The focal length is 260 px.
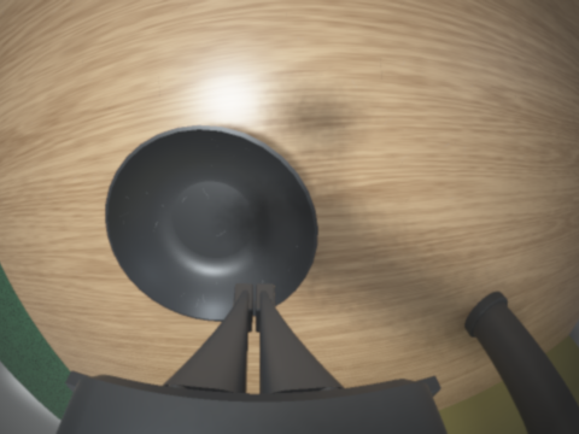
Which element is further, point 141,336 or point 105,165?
point 141,336

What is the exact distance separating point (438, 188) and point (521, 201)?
0.563ft

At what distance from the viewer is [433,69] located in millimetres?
200

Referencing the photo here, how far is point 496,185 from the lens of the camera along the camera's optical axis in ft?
0.84

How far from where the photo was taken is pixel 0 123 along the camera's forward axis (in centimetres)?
16.1

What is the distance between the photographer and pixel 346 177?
0.24m

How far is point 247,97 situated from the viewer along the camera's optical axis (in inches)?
7.87

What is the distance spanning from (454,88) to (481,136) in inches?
2.58

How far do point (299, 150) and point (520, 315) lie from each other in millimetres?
587

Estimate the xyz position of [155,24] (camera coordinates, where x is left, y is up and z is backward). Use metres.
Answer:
(0.110, 0.168, -0.162)

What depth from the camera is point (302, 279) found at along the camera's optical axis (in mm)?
225

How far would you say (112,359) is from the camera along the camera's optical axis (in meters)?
0.33

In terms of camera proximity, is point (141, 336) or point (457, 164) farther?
point (141, 336)

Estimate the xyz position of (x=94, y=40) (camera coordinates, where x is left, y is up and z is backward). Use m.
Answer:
(0.175, 0.168, -0.156)

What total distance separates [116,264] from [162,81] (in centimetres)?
20.8

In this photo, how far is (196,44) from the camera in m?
0.18
